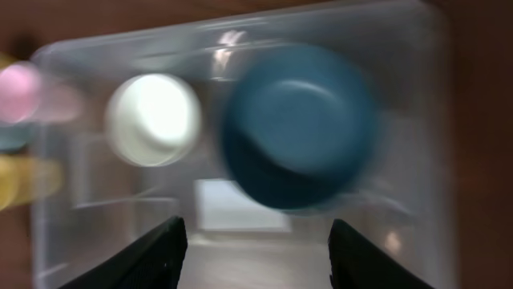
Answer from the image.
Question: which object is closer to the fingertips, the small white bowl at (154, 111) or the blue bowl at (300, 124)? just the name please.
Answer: blue bowl

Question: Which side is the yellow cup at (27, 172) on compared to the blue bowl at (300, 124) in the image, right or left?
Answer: left

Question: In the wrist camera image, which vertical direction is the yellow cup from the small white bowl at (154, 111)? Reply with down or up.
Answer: down

